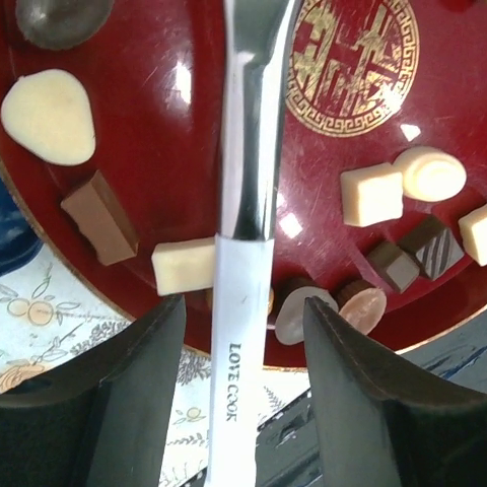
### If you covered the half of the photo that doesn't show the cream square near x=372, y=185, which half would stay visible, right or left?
right

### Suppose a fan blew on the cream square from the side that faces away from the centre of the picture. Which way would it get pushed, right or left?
left

